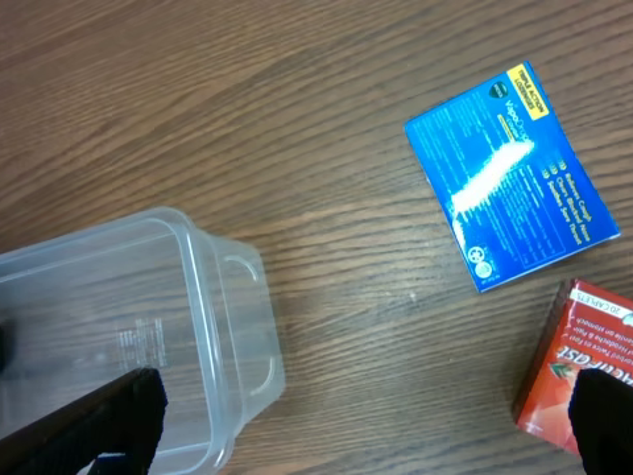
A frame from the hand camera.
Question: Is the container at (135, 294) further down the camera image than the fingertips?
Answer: No.

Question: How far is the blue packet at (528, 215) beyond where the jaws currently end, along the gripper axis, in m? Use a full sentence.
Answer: Along the gripper's pointing direction, the blue packet at (528, 215) lies ahead of the fingertips by 0.152 m.

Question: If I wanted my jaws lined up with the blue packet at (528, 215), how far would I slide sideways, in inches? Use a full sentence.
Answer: The left/right gap between the gripper fingers and the blue packet at (528, 215) measures 3.7 in to the right.

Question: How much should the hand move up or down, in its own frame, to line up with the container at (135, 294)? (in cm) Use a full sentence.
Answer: The up/down offset of the container at (135, 294) from the tool axis, in the gripper's own frame, is 10.7 cm down.

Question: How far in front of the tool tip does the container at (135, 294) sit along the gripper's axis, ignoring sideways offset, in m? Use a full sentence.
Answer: Ignoring sideways offset, the container at (135, 294) is ahead of the fingertips along the gripper's pointing direction by 0.208 m.

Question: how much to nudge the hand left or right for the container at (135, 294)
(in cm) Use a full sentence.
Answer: The off-center distance of the container at (135, 294) from the gripper centerline is 17.7 cm to the left.

